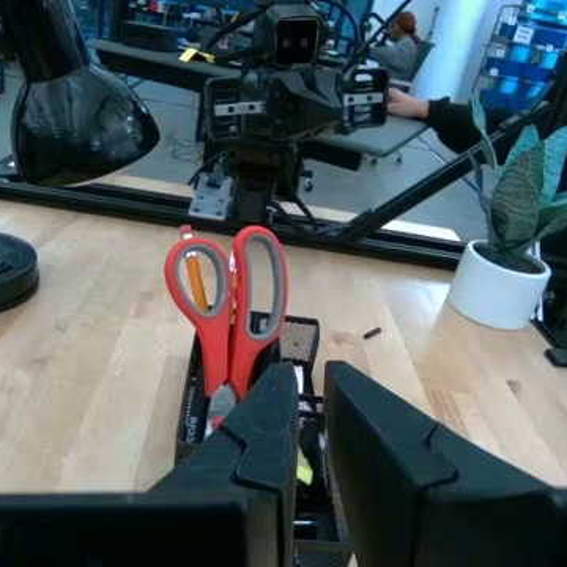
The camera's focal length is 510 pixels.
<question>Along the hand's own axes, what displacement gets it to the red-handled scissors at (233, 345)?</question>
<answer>Left 2.5 centimetres, down 7.8 centimetres, forward 17.4 centimetres.</answer>
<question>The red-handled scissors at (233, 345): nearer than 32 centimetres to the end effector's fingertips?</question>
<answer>Yep.</answer>
